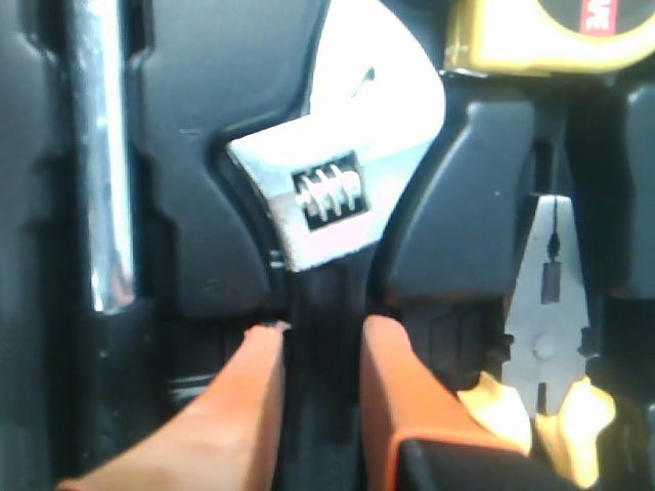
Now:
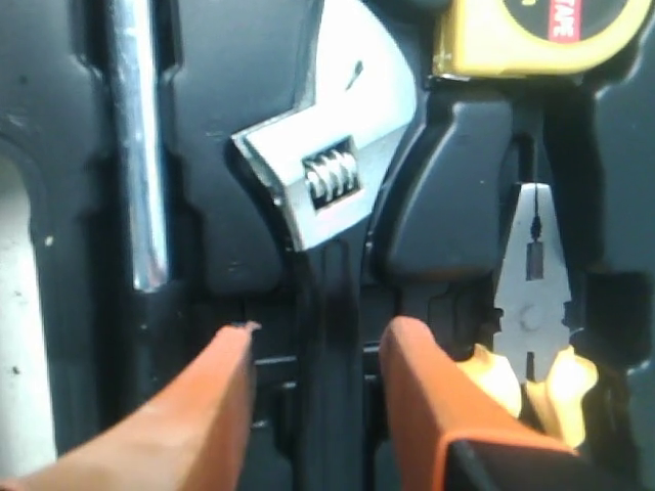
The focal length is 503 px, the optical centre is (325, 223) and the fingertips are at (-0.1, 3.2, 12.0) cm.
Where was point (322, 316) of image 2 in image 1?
[313, 343]
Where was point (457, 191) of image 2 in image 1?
[470, 204]
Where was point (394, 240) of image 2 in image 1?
[395, 257]
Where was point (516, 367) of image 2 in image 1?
[526, 400]
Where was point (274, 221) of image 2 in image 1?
[260, 234]
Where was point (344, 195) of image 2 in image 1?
[345, 216]
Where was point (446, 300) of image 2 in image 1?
[450, 323]
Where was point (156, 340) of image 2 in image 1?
[118, 369]
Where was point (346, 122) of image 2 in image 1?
[349, 132]
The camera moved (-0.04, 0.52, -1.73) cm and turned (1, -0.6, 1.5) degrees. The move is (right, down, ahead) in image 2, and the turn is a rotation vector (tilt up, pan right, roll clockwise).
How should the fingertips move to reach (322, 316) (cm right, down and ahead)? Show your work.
Same point in image 1: (313, 343)
Lens distortion: small
With the camera's turn undone = (313, 343) rotated by (-1, 0.6, -1.5) degrees = (322, 353)
Shift in y = 353 - 316 = 37 px
Pixels from centre = 353 - 223 = 130 px
Depth = (focal length * move down - pixels from centre * move ahead) / shift = (503 * 0.52 - 130 * (-1.73)) / 37 = (261.56 - (-224.9)) / 37 = 486.46 / 37 = 13.1 cm
Right of the camera = (x - centre x) * depth / focal length = (322 - 325) * 13.1 / 503 = -0.1 cm
Down from the camera = (y - centre y) * depth / focal length = (316 - 223) * 13.1 / 503 = 2.4 cm
Offset = (right, down, depth) - fingertips = (-0.1, 2.4, 13.1) - (-0.1, 3.2, 12.0) = (0.0, -0.8, 1.1) cm
Between the fingers? maybe
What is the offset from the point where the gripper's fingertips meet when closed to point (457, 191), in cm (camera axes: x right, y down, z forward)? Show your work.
Same point in image 1: (470, 204)
Lens distortion: small
With the camera's turn undone = (470, 204) rotated by (-1, 0.6, -1.5) degrees = (475, 209)
Shift in x = 475 - 457 = 18 px
Pixels from centre = 475 - 325 = 150 px
Depth = (focal length * move right - pixels from centre * move ahead) / shift = (503 * (-0.04) - 150 * (-1.73)) / 18 = (-20.12 - (-259.5)) / 18 = 239.38 / 18 = 13.3 cm
Right of the camera = (x - centre x) * depth / focal length = (457 - 325) * 13.3 / 503 = 3.5 cm
Down from the camera = (y - centre y) * depth / focal length = (191 - 223) * 13.3 / 503 = -0.8 cm
Offset = (right, down, depth) - fingertips = (3.5, -0.8, 13.3) - (-0.1, 3.2, 12.0) = (3.6, -4.0, 1.3) cm
Between the fingers? no
